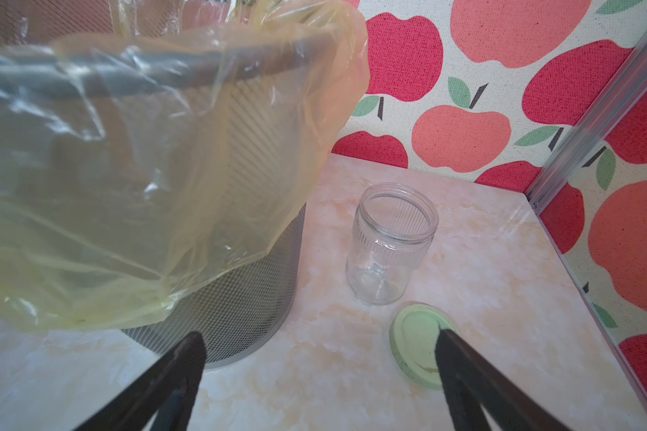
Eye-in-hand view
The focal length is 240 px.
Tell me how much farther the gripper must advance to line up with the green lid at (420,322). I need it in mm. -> 140
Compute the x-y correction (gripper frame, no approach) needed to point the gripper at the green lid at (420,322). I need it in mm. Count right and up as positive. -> (121, -155)
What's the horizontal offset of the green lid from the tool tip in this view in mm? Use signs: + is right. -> 121
